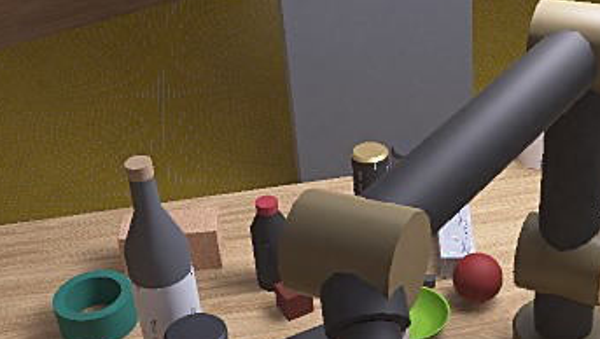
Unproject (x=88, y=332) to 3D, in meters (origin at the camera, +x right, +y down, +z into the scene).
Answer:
(-0.273, 0.212, 1.349)

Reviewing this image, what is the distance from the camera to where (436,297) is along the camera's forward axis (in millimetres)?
1345

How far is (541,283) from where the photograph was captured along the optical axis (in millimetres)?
1188

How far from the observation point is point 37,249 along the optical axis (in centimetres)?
156.8

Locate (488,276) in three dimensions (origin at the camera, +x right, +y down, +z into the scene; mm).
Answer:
(244, 139, 1324)

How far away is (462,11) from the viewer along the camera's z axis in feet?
8.604

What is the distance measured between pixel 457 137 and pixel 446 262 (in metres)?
0.492

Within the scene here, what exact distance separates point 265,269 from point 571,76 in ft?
1.812

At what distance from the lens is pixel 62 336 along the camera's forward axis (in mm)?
1389

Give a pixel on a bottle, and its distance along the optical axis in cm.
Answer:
(266, 242), 138.0 cm

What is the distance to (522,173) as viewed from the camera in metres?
1.615

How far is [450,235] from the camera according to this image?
143.4 centimetres

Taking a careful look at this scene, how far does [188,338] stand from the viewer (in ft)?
3.917

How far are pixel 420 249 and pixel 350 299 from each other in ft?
0.285
